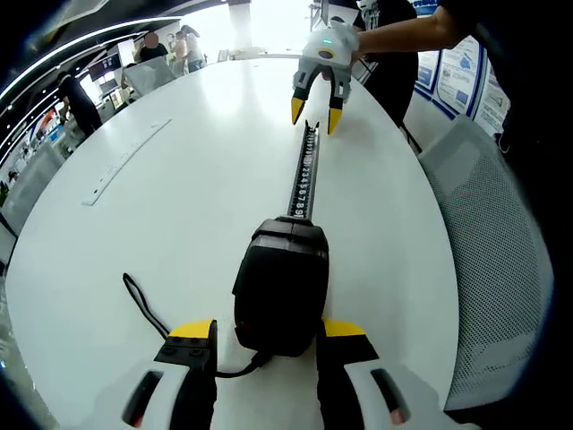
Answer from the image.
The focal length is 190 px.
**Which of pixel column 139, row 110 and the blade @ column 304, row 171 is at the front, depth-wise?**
the blade @ column 304, row 171

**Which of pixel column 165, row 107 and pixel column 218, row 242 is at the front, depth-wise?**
pixel column 218, row 242

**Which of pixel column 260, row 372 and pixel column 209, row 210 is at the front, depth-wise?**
pixel column 260, row 372

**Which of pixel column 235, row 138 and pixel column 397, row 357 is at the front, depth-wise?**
pixel column 397, row 357

